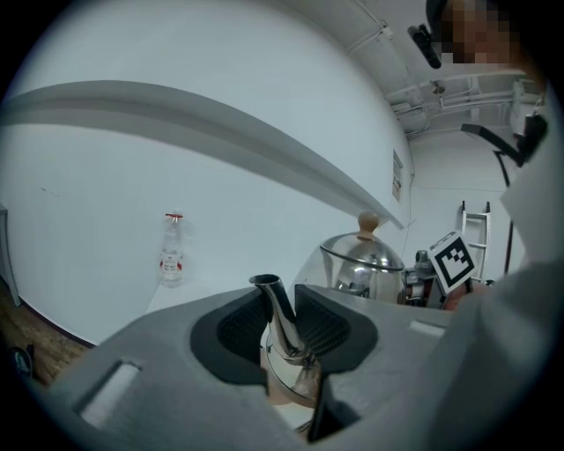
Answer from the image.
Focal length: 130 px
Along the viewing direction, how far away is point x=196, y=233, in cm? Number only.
50.9
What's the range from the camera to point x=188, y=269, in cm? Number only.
49.9
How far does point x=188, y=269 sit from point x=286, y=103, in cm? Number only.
85.9
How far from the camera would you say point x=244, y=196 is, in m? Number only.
0.598
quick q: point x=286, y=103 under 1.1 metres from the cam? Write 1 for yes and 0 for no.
1
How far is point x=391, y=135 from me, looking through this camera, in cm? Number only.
111.1
